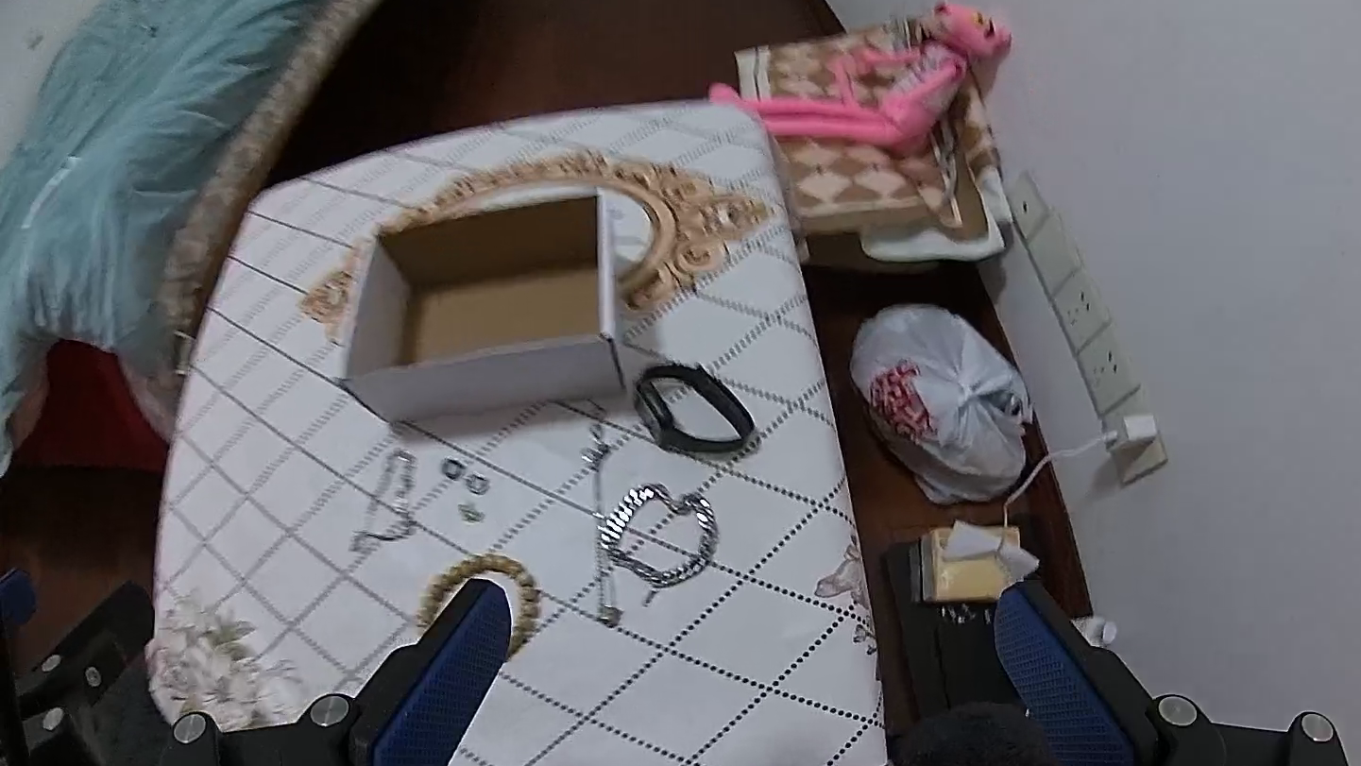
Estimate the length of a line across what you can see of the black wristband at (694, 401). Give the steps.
True size: about 5.7 cm
Endpoints: (694, 366), (694, 453)
Size in pixels = 453 - 366 = 87 px
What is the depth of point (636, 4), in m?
1.400
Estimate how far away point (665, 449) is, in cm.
37.0
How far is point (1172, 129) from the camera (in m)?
0.435
